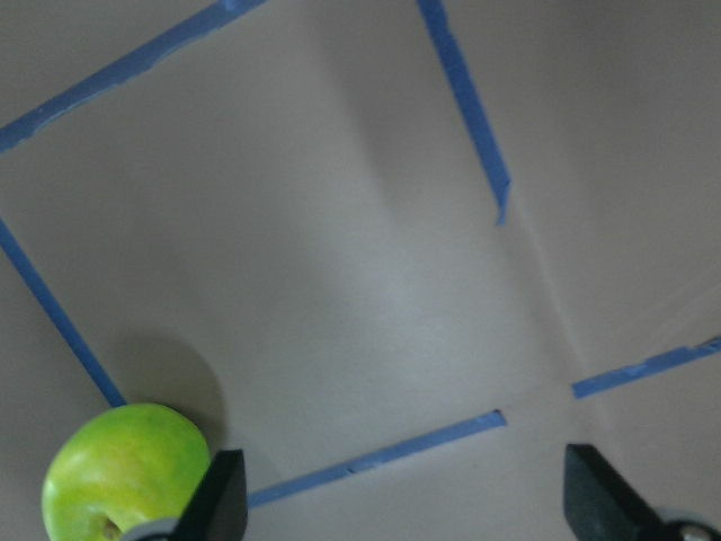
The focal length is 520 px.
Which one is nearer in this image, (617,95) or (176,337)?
(617,95)

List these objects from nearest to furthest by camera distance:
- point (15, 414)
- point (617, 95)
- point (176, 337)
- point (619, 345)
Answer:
point (617, 95) → point (619, 345) → point (176, 337) → point (15, 414)

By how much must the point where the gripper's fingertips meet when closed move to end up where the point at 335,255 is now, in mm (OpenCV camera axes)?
(-26, -65, 101)

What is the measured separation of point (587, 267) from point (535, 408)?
8.1 centimetres

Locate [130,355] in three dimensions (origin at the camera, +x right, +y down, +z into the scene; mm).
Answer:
(-130, 47, 292)

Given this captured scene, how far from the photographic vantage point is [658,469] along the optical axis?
0.283m

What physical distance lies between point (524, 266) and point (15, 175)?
0.845 feet

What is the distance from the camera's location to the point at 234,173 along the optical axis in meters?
0.252

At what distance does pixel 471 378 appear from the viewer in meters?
0.276

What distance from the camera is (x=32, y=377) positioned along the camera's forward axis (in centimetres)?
30.3

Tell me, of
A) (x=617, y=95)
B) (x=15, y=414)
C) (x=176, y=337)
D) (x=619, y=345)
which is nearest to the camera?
(x=617, y=95)

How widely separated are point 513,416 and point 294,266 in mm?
141

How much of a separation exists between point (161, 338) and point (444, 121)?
0.613 feet

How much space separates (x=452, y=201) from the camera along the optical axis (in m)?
0.246

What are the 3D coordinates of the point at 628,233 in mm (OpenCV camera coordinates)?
(123, -17, 244)

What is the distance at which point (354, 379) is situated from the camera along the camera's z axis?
0.283m

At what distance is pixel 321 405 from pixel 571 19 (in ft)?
0.728

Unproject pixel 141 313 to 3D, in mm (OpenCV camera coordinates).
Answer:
(-119, 23, 282)

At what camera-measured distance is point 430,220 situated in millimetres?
250

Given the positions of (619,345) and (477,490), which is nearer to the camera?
(619,345)

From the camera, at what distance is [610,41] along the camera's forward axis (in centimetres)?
21.8

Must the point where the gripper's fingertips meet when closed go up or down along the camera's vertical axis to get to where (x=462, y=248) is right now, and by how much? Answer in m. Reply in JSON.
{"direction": "up", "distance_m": 0.068}

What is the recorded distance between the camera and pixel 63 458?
253mm

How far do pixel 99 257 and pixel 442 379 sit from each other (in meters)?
0.190

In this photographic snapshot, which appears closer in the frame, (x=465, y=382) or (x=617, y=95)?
(x=617, y=95)

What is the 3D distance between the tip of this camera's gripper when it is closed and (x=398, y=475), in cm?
15.3

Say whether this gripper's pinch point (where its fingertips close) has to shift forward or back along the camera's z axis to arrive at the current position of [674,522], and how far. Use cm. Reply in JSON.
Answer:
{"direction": "back", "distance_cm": 5.5}
